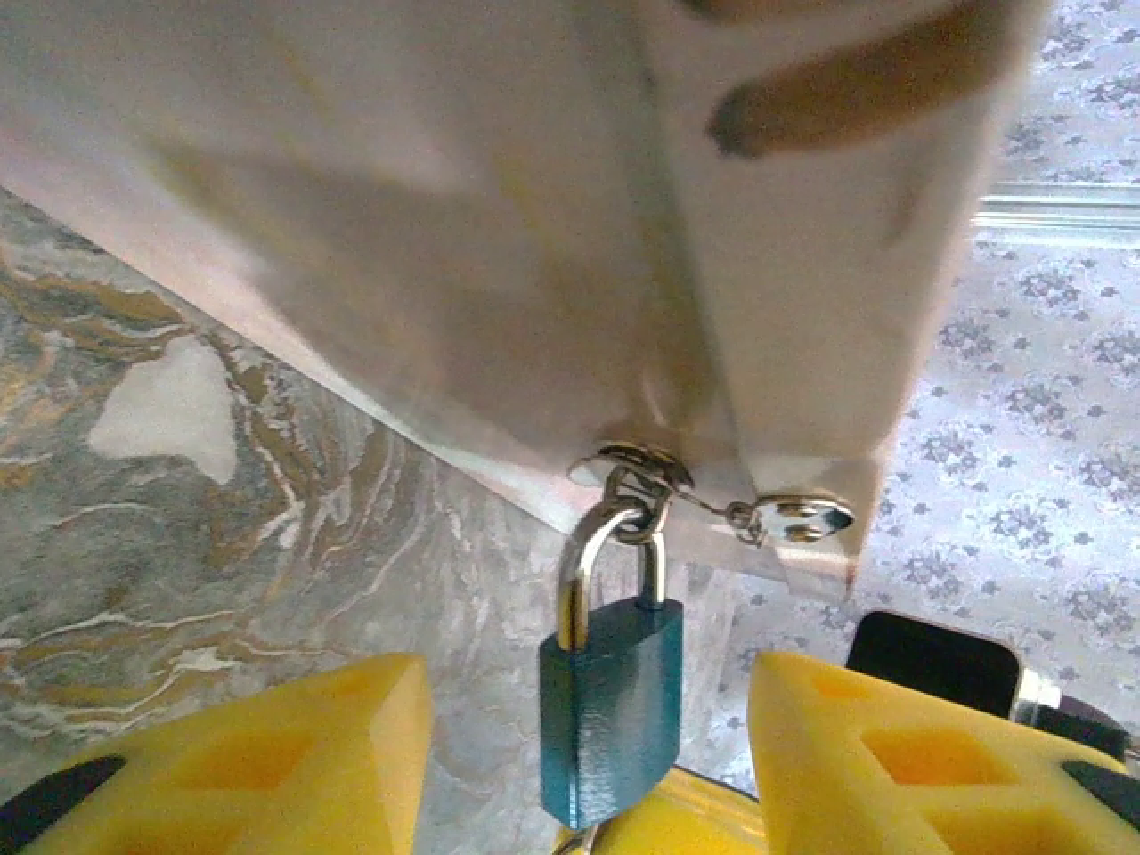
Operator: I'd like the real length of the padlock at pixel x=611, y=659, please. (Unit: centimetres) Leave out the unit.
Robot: 4.3
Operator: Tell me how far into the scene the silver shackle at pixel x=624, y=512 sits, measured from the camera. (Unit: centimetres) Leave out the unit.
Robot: 9.5
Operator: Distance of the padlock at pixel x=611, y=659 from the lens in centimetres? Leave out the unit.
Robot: 8.9
